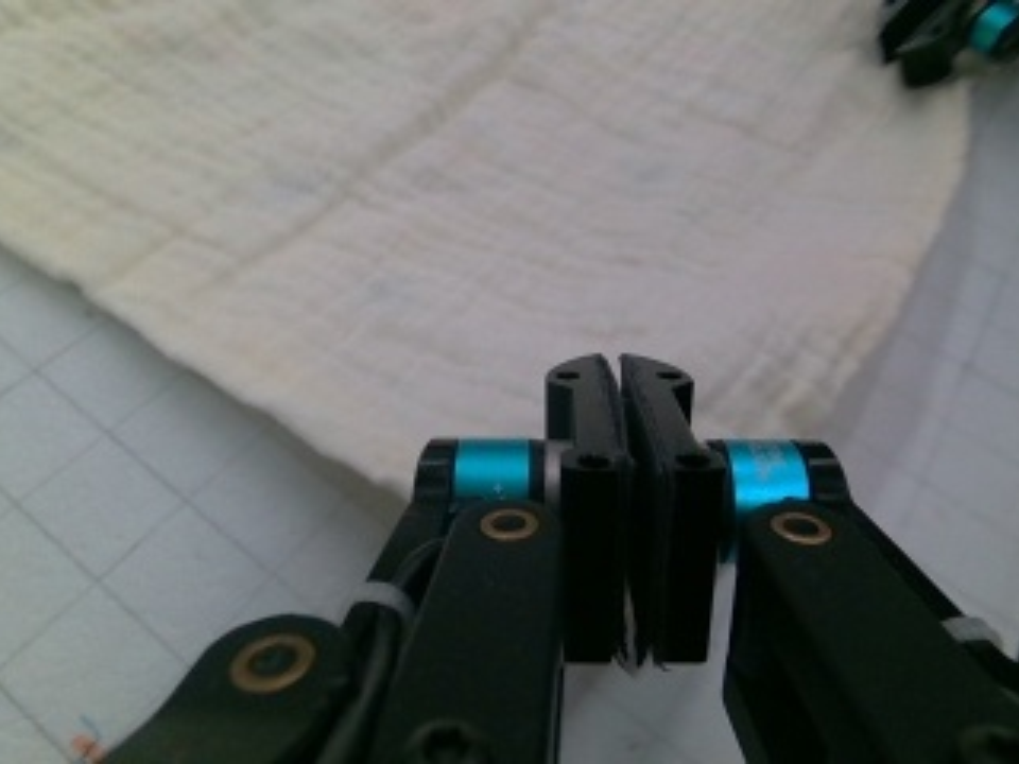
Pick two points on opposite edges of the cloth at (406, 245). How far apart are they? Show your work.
True size: about 24.3 cm
Opposite edges: (4, 245), (928, 245)
Size in pixels = 928 - 4 = 924 px
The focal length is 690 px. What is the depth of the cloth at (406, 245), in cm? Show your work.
Distance from the camera = focal length * true size / size in pixels = 690 * 24.3 / 924 = 18.1 cm
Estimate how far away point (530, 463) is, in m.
0.087
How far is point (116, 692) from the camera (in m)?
0.116
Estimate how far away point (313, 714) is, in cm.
5.0
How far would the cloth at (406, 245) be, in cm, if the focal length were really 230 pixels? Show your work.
Distance from the camera = focal length * true size / size in pixels = 230 * 24.3 / 924 = 6.0 cm
